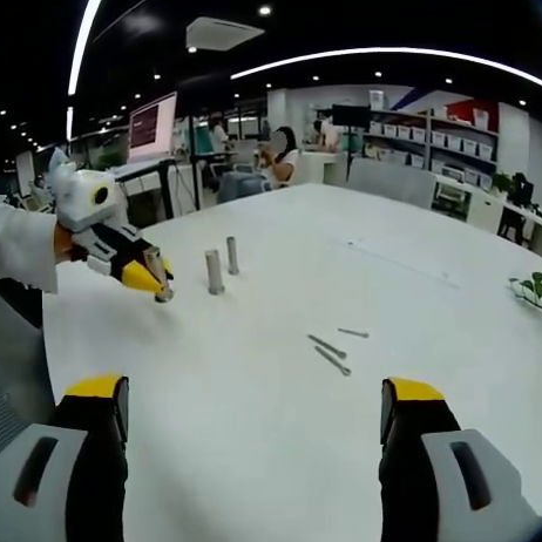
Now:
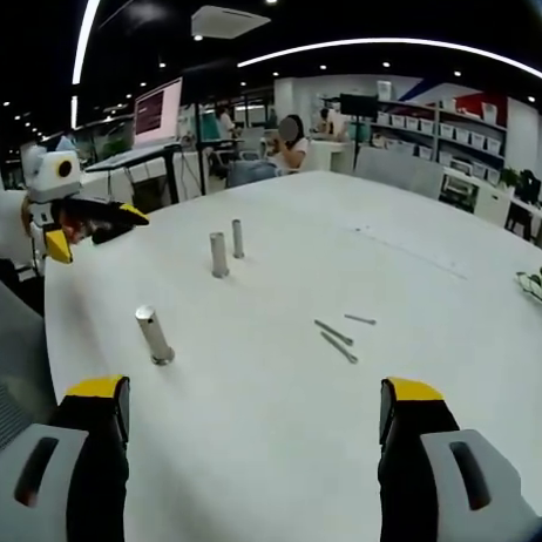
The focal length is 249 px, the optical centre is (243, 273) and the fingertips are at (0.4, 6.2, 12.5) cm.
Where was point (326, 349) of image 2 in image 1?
[320, 363]
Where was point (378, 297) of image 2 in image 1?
[370, 310]
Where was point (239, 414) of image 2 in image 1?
[236, 425]
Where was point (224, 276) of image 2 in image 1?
[220, 292]
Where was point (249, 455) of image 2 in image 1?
[246, 463]
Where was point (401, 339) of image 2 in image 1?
[394, 350]
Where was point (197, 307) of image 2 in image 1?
[193, 324]
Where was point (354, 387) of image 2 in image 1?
[349, 398]
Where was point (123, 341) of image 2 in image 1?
[121, 355]
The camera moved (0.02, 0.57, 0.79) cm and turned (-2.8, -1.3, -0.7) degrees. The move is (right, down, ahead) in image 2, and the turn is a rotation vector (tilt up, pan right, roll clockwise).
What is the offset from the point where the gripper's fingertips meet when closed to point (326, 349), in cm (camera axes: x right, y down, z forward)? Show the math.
Match in image 1: (320, 363)
Lens distortion: small
Corrected for the turn = (320, 363) rotated by (2.8, 1.3, 0.7) degrees = (324, 351)
Disparity in x = 324 - 326 = -2 px, too small to triangulate
Estimated depth ≈ 24.2 cm
Right of the camera ≈ 8.7 cm
Down from the camera ≈ 8.0 cm
Offset = (right, down, depth) - fingertips = (8.7, 8.0, 24.2) - (0.4, 6.2, 12.5) = (8.3, 1.8, 11.7) cm
If I closed now, would that point be between the fingertips? no
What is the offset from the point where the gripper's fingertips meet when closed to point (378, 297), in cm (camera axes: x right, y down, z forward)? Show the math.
Match in image 1: (370, 310)
Lens distortion: too large to triangulate
Estimated depth ≈ 30.4 cm
Right of the camera ≈ 18.4 cm
Down from the camera ≈ 3.3 cm
Offset = (right, down, depth) - fingertips = (18.4, 3.3, 30.4) - (0.4, 6.2, 12.5) = (18.0, -2.9, 17.9) cm
If I closed now, would that point be between the fingertips? no
